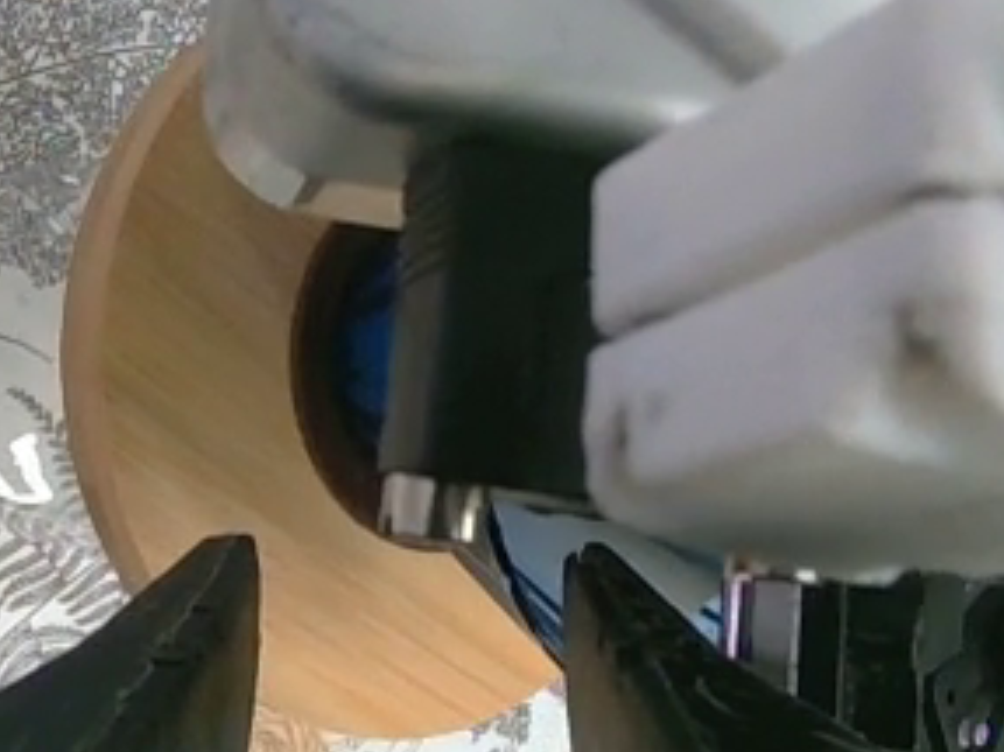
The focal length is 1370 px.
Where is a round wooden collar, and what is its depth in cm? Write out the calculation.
Location: (383, 641)
Edges: (102, 168), (395, 737)
Size in pixels = sqrt((395 - 102)**2 + (737 - 168)**2) = 640 px
Real size ~ 9.6 cm
Distance = focal length * real size / size in pixels = 1370 * 9.6 / 640 = 20.6 cm
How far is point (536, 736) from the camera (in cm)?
43.2
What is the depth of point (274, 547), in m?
0.195
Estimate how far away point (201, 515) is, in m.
0.188
